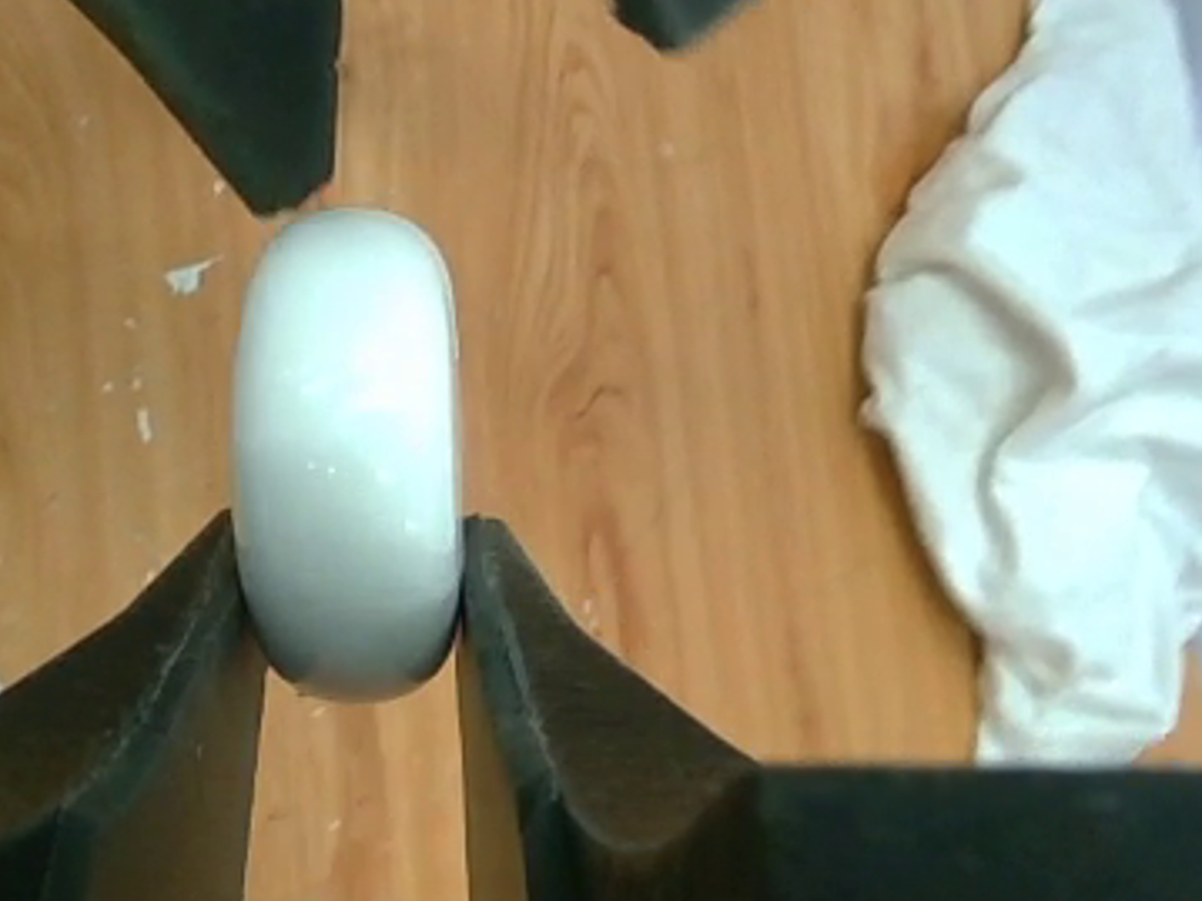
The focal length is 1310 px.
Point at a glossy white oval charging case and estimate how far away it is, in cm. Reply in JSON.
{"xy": [349, 517], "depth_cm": 11.1}
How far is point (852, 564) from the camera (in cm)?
46.9
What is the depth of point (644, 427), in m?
0.426
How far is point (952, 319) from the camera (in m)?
0.468
